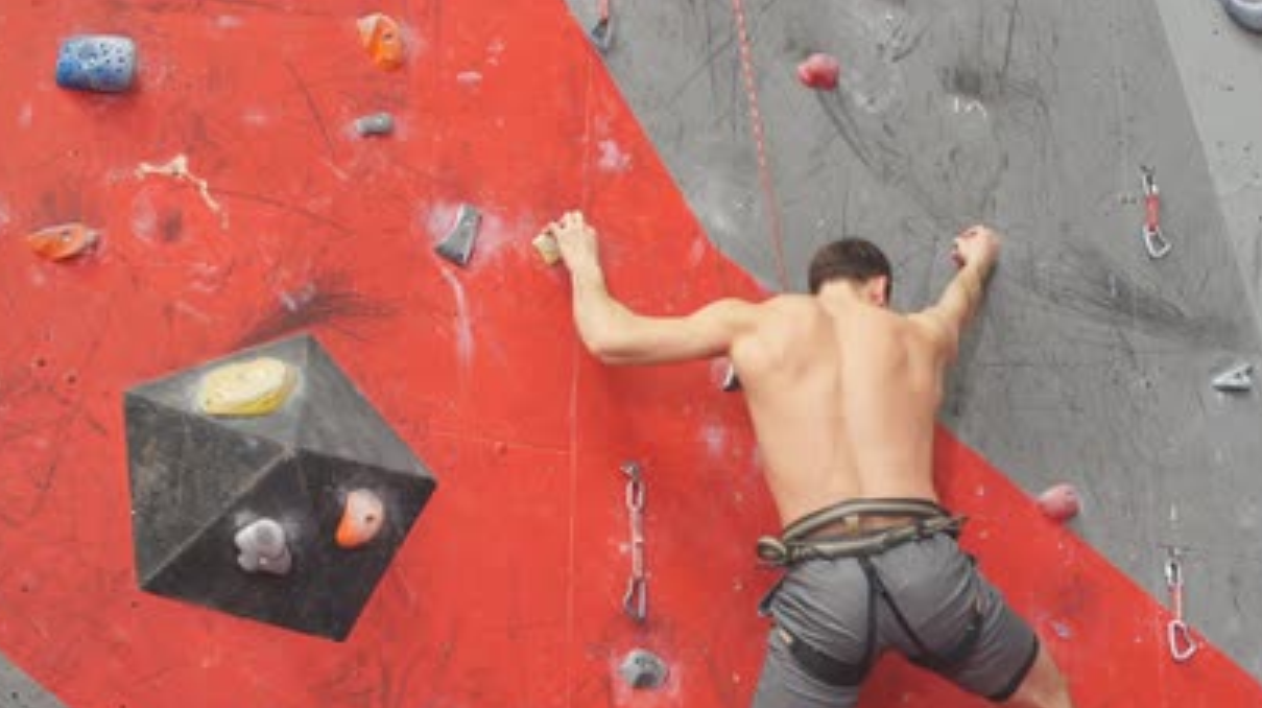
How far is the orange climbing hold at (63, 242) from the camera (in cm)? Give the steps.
Endpoints: (30, 249), (99, 232)
Actual size ≈ 13.0 cm
Size in the image = √((99 - 30)² + (249 - 232)²) = 71 px
Focal length ≈ 1450 px
Distance = focal length · actual size / size in the image = 1450 · 13.0 / 71 = 265.5 cm
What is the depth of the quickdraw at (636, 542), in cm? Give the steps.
Endpoints: (634, 462), (636, 623)
Actual size ≈ 31.8 cm
Size in the image = √((636 - 634)² + (623 - 462)²) = 161 px
Distance = focal length · actual size / size in the image = 1450 · 31.8 / 161 = 286.4 cm
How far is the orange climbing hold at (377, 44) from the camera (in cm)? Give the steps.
Endpoints: (380, 12), (380, 67)
Actual size ≈ 10.7 cm
Size in the image = 67 - 12 = 55 px
Distance = focal length · actual size / size in the image = 1450 · 10.7 / 55 = 282.1 cm
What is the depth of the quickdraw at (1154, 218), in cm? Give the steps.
Endpoints: (1142, 167), (1160, 259)
Actual size ≈ 20.6 cm
Size in the image = √((1160 - 1142)² + (259 - 167)²) = 94 px
Distance = focal length · actual size / size in the image = 1450 · 20.6 / 94 = 317.8 cm
